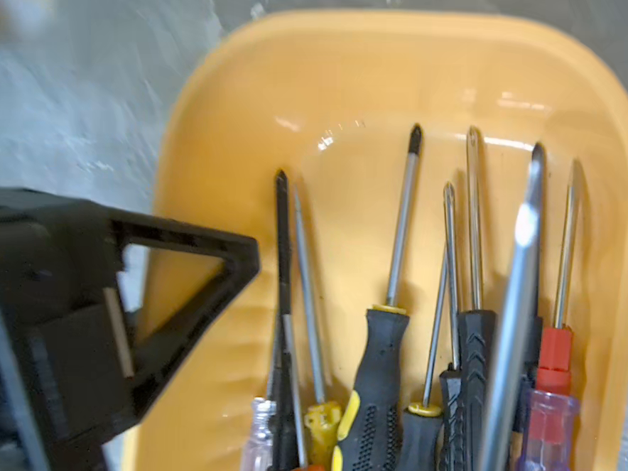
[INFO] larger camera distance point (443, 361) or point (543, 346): point (443, 361)
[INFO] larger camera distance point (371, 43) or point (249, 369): point (249, 369)
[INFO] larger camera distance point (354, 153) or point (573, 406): point (354, 153)
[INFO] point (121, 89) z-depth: 29.7 cm
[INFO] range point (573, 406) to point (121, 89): 27.0 cm
